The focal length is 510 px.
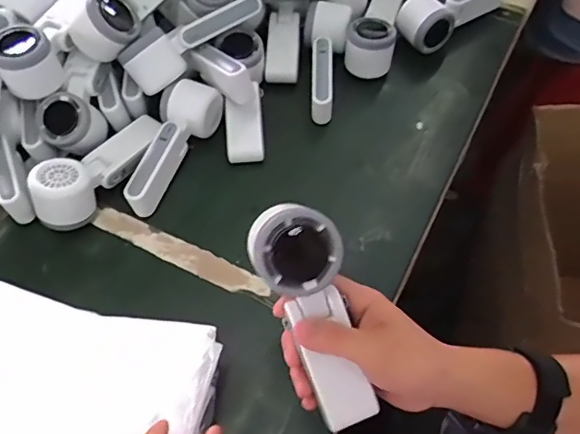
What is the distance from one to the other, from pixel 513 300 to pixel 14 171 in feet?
2.30

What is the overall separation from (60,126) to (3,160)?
0.07 meters

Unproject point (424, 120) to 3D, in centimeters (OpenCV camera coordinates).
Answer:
(16.7, -12.0, 63.7)

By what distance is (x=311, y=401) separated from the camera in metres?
0.37

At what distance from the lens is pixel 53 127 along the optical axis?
1.827 ft

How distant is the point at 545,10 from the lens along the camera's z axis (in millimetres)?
890

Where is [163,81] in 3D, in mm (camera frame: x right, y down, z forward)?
(-143, -153, 590)

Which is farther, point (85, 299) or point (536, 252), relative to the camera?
point (536, 252)

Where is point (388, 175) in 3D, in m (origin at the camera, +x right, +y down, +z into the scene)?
(0.112, -0.046, 0.578)

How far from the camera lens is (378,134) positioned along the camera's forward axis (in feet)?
2.01

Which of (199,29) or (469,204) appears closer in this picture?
(199,29)

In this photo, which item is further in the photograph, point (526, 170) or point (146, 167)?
point (526, 170)

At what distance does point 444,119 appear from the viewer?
25.10 inches

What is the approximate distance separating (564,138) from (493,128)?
0.30 metres

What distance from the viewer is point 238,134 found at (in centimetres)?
57.9

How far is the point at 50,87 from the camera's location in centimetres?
56.9

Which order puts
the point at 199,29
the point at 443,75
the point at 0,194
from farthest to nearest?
the point at 443,75 > the point at 199,29 > the point at 0,194

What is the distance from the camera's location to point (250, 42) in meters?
0.62

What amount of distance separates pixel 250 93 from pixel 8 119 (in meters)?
0.27

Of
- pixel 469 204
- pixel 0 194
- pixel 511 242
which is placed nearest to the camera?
pixel 0 194

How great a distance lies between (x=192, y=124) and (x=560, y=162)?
0.79m

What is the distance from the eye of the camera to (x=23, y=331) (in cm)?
44.1

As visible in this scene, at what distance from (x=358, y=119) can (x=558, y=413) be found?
388mm
